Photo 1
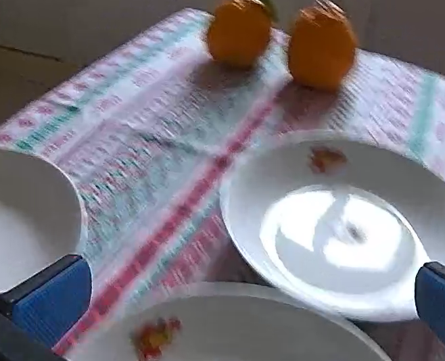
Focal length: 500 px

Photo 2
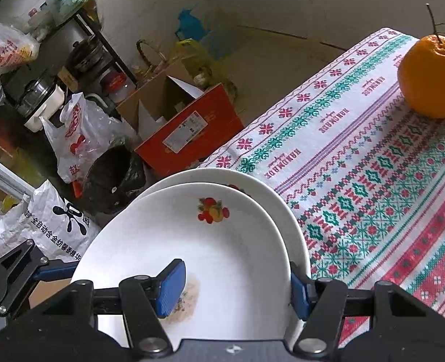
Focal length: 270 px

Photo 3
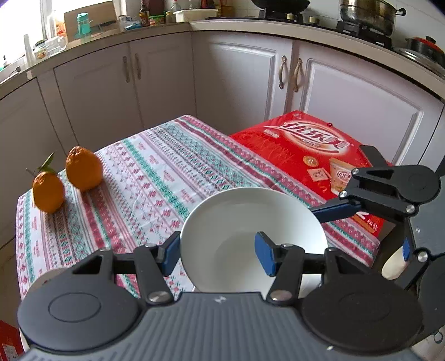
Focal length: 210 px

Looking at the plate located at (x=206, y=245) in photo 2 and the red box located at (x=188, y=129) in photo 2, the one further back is the red box.
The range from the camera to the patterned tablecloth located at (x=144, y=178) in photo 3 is 395 mm.
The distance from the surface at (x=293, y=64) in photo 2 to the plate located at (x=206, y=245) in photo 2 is 1254 mm.
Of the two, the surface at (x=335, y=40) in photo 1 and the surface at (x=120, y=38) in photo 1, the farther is the surface at (x=120, y=38) in photo 1.
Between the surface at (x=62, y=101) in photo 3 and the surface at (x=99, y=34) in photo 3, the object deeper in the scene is the surface at (x=99, y=34) in photo 3.
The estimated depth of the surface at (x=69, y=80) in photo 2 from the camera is 1111 mm.
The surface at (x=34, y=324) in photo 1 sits 103 mm from the camera.
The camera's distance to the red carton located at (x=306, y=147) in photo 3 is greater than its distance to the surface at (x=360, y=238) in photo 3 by 204 mm.
